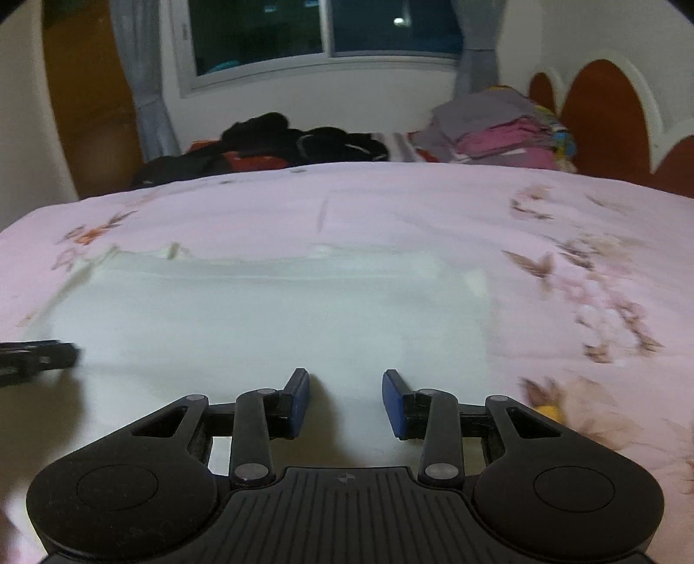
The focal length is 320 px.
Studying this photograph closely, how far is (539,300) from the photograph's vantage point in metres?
0.220

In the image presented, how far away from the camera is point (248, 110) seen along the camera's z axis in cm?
158.1

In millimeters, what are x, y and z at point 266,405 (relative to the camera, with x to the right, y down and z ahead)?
(-25, 32, 93)

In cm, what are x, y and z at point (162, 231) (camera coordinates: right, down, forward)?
(-21.2, -7.8, 32.2)

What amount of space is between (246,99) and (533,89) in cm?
162.1

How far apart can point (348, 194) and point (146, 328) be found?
24.5 cm

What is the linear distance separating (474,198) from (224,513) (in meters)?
0.370

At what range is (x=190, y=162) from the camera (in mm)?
1022

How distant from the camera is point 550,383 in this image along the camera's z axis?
0.166 metres

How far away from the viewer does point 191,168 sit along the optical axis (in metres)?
1.003

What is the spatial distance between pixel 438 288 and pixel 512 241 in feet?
0.381

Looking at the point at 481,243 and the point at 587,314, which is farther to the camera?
the point at 481,243

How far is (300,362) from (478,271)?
15.4cm

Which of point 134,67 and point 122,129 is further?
point 122,129

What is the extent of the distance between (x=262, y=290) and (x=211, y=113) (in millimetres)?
1881

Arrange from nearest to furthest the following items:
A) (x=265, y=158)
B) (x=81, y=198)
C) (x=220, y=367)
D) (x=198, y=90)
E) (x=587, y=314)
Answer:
(x=220, y=367)
(x=587, y=314)
(x=265, y=158)
(x=198, y=90)
(x=81, y=198)

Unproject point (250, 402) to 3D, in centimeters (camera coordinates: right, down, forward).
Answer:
(-2.8, 3.0, 8.9)

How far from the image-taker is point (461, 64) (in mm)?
1350

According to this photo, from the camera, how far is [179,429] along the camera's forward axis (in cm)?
6.8

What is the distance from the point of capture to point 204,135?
1644 millimetres

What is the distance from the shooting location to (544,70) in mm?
1134

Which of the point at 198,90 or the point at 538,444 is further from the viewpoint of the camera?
the point at 198,90

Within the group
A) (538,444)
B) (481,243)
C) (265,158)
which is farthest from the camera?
(265,158)
